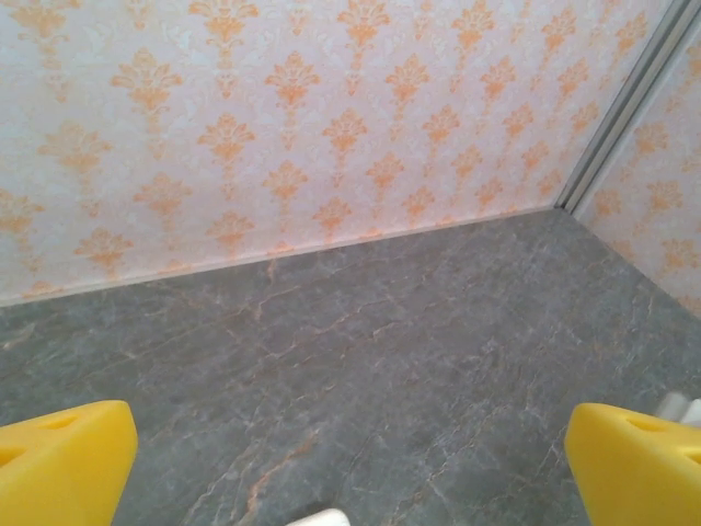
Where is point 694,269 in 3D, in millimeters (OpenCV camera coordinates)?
(537, 8, 656)

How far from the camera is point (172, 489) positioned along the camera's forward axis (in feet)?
1.15

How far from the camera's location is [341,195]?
58.5 centimetres

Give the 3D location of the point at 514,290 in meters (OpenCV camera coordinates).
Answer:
(0.234, 0.037, 0.596)

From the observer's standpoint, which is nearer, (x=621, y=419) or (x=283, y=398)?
(x=621, y=419)

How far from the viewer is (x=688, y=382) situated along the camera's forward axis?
52.1cm

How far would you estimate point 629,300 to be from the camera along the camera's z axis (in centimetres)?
62.0

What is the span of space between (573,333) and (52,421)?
0.59 metres

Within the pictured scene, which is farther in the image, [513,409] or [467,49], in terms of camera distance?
[467,49]

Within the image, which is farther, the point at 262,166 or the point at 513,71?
the point at 513,71

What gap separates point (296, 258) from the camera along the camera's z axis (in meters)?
0.58

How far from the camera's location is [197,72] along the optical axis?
1.346 feet

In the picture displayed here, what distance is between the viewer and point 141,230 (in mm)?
493

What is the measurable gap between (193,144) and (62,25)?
14.4 cm

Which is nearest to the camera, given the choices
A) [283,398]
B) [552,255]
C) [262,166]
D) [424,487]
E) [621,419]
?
[621,419]

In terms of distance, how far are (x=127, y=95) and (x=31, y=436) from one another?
400 mm

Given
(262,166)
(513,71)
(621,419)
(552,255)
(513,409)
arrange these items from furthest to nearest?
1. (552,255)
2. (513,71)
3. (262,166)
4. (513,409)
5. (621,419)

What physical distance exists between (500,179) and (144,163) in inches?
20.97

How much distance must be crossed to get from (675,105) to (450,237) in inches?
15.24

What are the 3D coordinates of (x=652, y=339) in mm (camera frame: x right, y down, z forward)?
(408, 100, 567)

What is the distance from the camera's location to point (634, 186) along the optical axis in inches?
28.16

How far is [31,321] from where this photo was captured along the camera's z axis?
1.462 ft

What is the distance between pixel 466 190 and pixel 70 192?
0.54 meters
